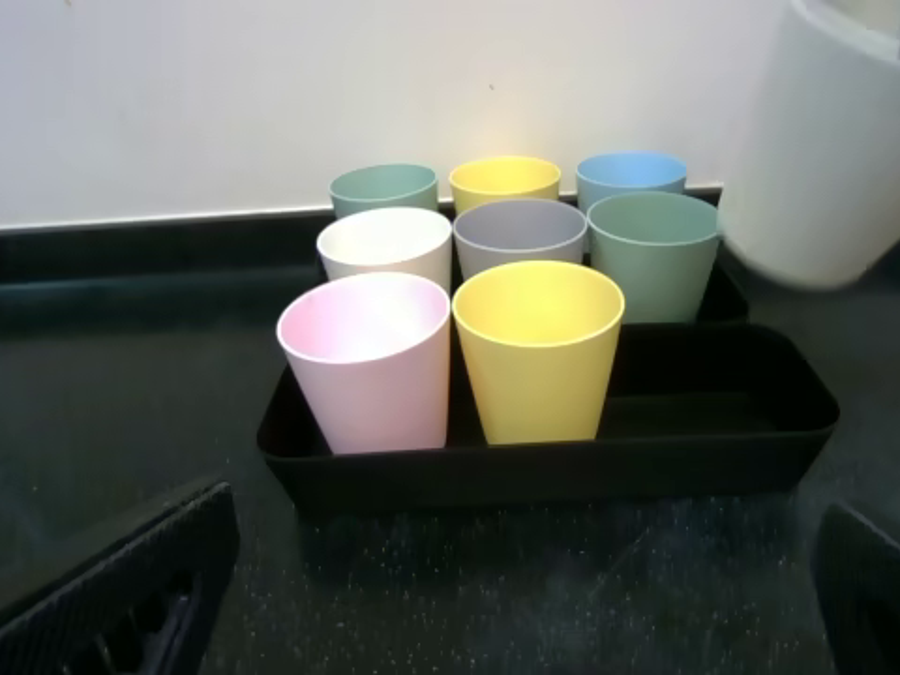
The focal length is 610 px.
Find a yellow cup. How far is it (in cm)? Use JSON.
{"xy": [537, 308], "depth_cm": 31.6}
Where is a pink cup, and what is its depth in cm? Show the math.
Pixel: (362, 329)
Endpoints: (362, 274), (362, 450)
Size in pixels = 450 - 274 = 176 px
Physical size ~ 8.9 cm
Depth = focal length * physical size / size in pixels = 610 * 8.9 / 176 = 30.8 cm
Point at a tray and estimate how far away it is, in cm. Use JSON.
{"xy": [720, 413], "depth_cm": 34.0}
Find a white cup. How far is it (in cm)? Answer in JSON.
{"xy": [878, 119], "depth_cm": 16.1}
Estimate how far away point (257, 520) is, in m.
0.298
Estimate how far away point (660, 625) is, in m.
0.241
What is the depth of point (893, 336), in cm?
40.0
